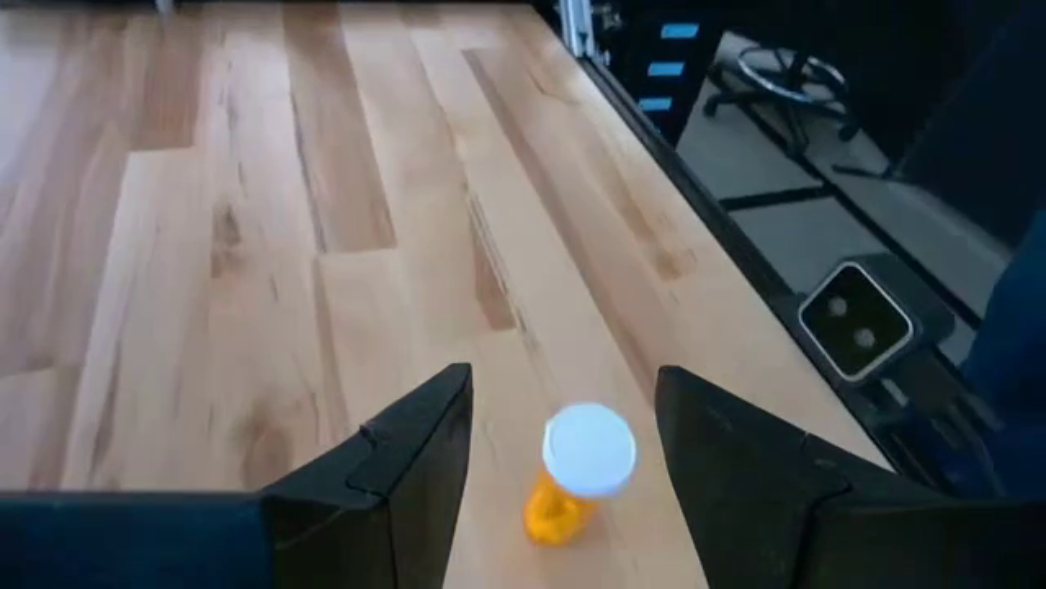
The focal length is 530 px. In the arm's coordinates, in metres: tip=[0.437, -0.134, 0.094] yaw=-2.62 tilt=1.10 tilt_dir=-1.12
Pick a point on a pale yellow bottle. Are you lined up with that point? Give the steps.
Pale yellow bottle: at (590, 442)
Where the gripper would land, going straight down: (516, 558)
Offset right in the picture ≈ 0.014 m
Offset up in the picture ≈ 0.012 m
Picture right, in the arm's axes = (cos(yaw), sin(yaw)) = (cos(-2.62), sin(-2.62)) = (-0.867, -0.498)
Picture up, in the arm's axes = (-sin(yaw), cos(yaw)) = (0.498, -0.867)
Move = offset right × picture right + offset up × picture up = 0.014 × (-0.867, -0.498) + 0.012 × (0.498, -0.867) = (-0.006, -0.017) m
Goal = tip + move = (0.437, -0.134) + (-0.006, -0.017) = (0.431, -0.151) m
Length of the move = √((-0.006)² + (-0.017)²) = 0.018 m
Lined up (within 0.02 m)? 0.018 < 0.02, so yes
